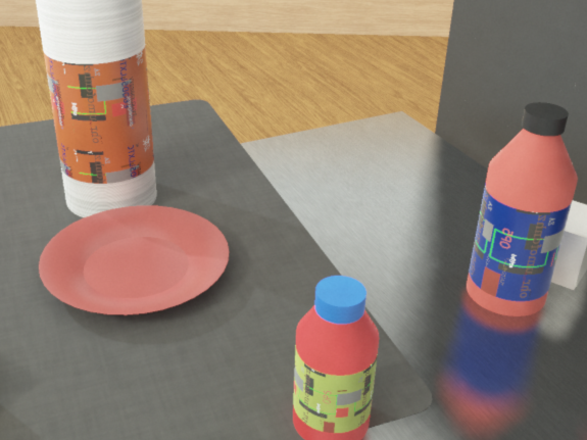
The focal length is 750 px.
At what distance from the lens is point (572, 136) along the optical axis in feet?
2.57

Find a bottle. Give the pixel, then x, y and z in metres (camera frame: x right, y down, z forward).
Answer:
(335, 365), at (0.025, 0.086, 0.447)

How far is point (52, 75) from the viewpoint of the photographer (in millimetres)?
638

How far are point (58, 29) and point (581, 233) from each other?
17.93 inches

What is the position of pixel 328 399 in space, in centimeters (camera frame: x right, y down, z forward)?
(2.1, 11.0, 46.2)

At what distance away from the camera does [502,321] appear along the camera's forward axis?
0.60 metres

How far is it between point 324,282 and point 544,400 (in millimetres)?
193

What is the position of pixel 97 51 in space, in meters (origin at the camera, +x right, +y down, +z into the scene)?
(-0.162, -0.139, 0.615)

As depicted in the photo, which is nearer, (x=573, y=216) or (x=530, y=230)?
(x=530, y=230)

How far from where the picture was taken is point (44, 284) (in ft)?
1.95

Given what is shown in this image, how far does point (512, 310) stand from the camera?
602mm

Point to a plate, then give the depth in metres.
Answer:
[134, 259], 0.645 metres

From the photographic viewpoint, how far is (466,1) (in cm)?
88.0

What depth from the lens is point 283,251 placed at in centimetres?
66.9

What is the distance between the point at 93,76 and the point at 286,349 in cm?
27.9

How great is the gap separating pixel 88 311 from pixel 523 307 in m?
0.34

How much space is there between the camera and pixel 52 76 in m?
0.64
